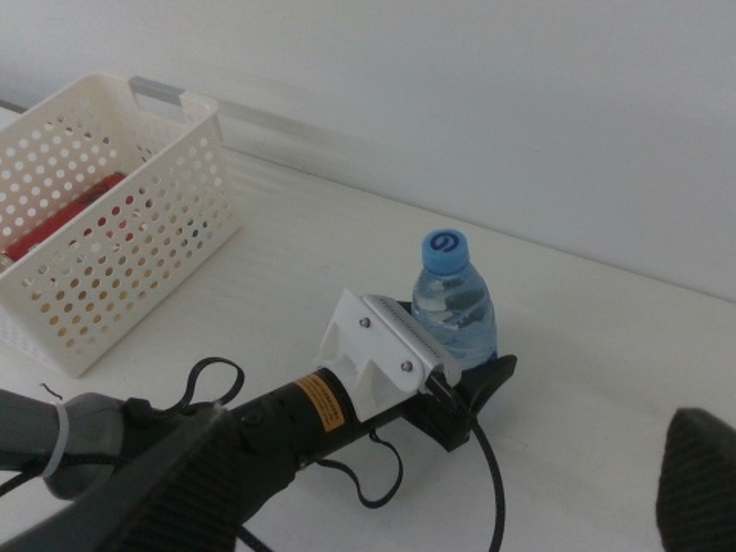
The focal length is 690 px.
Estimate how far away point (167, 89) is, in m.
0.65
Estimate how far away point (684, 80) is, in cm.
51.0
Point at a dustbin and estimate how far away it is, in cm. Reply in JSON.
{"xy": [174, 207], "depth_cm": 63.8}
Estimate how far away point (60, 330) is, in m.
0.58
